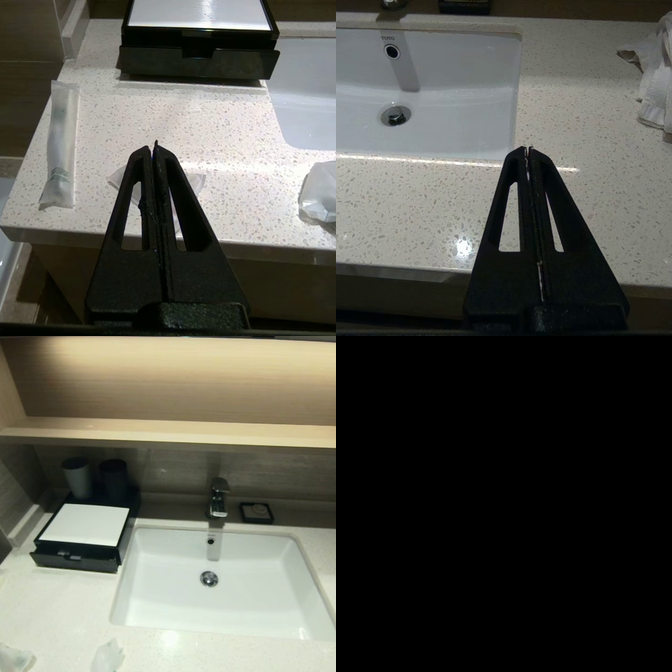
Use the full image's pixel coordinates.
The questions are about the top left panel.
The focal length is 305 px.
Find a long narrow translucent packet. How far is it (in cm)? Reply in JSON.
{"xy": [60, 145], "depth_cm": 35.4}
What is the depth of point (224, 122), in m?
0.392
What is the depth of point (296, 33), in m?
0.542
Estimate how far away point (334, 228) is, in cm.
29.1
